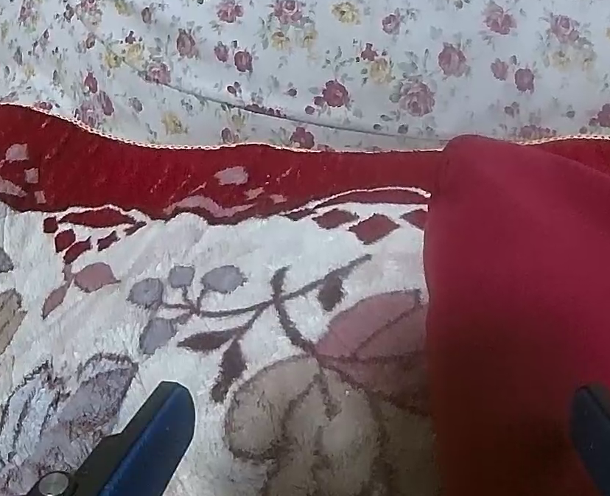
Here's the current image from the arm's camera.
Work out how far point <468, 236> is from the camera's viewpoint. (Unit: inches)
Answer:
6.7 in
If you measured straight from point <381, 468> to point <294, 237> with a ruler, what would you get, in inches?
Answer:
6.6 in
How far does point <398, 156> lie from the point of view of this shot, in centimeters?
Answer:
38.6 cm
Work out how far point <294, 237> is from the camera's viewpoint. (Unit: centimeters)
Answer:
29.6 cm
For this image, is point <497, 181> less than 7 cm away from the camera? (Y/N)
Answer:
N
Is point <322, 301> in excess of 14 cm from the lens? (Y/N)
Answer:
Y
